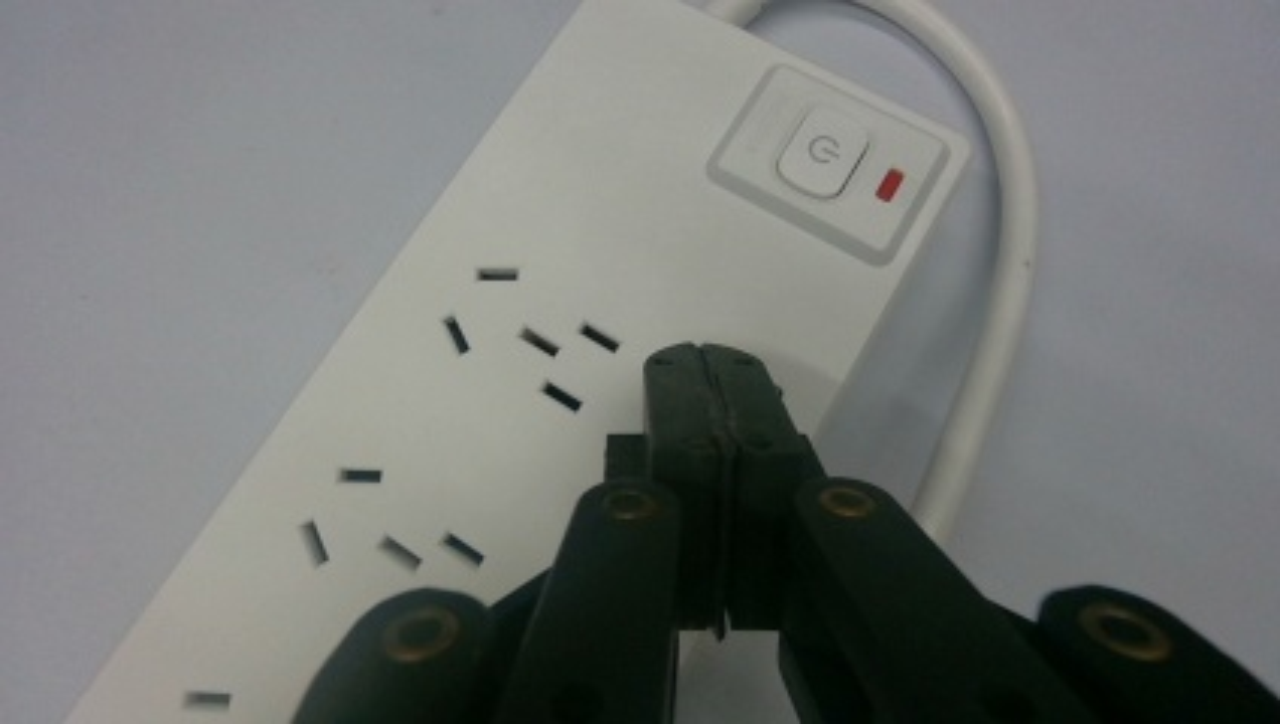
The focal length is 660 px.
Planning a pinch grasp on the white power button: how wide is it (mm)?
I'd estimate 12 mm.
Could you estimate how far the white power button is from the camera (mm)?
The camera is 121 mm from the white power button.
